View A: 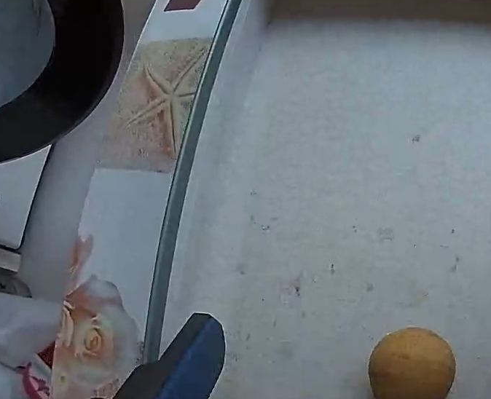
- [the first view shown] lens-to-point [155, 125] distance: 0.186 meters.
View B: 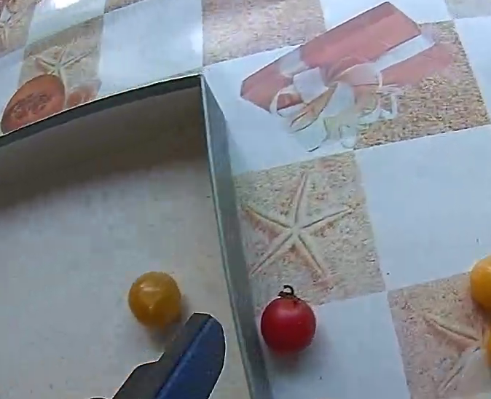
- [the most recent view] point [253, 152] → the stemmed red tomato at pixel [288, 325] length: 0.082 meters.
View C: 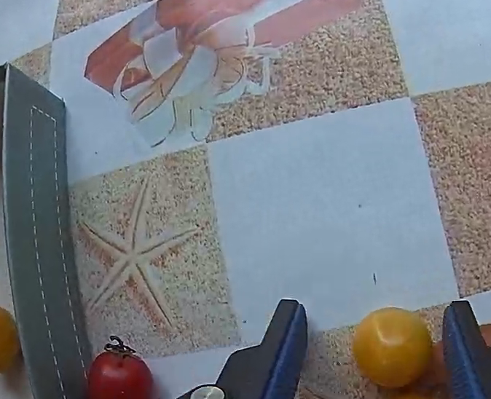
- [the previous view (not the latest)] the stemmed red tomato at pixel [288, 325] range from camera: 0.163 meters.
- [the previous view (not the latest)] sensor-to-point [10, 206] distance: 0.232 meters.
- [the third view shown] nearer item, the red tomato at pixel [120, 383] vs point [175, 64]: The red tomato at pixel [120, 383].
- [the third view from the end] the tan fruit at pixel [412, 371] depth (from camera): 0.104 meters.
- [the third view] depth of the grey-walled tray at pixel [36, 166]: 0.139 meters.
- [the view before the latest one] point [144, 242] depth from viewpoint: 0.204 meters.
